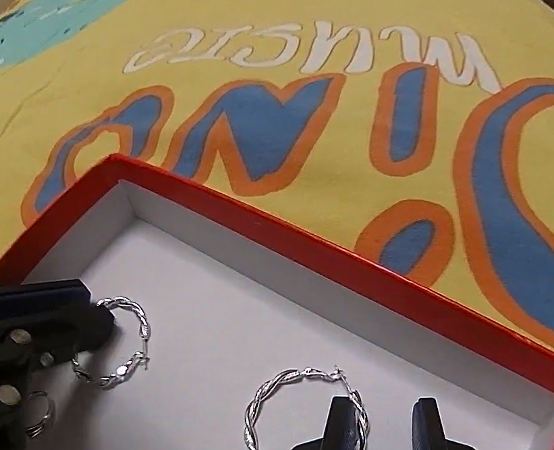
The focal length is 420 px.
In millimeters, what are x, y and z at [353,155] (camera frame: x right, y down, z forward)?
(33, -32, 184)

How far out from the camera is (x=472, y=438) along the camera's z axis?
10.5 cm

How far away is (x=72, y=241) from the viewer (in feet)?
0.567

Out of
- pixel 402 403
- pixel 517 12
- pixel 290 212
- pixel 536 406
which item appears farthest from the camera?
pixel 517 12

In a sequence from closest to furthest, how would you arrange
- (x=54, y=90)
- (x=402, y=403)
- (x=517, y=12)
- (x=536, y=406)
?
1. (x=536, y=406)
2. (x=402, y=403)
3. (x=54, y=90)
4. (x=517, y=12)

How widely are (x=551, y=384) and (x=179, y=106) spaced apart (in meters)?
0.236

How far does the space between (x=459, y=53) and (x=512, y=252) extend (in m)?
0.199

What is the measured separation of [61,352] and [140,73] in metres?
0.233

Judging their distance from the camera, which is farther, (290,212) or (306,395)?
(290,212)

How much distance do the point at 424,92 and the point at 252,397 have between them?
19.4 cm

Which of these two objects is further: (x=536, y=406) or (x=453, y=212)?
(x=453, y=212)

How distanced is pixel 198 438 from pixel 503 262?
5.03 inches

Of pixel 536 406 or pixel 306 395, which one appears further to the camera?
pixel 306 395

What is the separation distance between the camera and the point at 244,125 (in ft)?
0.690

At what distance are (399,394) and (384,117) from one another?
14.3 centimetres

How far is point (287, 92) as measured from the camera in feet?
0.778

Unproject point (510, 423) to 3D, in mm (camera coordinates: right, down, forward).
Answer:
(71, 61, 103)

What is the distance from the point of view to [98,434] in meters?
0.126

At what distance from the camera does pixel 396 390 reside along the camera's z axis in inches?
4.72

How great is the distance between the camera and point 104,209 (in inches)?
7.19

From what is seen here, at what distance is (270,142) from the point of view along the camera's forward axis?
0.196 meters

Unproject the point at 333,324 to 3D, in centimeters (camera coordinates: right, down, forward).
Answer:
(1.9, 3.4, 13.8)

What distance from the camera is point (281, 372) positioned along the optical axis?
13.1 centimetres
